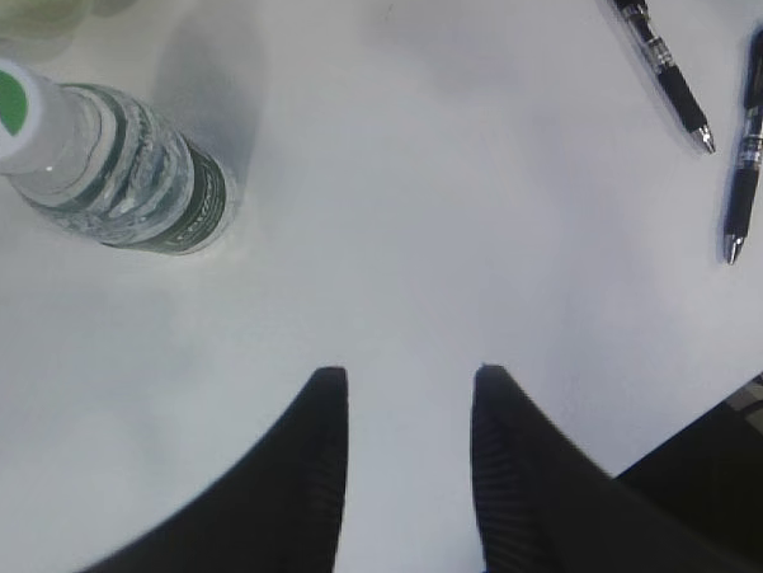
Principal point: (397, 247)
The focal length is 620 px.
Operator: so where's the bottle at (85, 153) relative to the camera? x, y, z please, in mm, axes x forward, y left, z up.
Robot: (217, 108, 32)
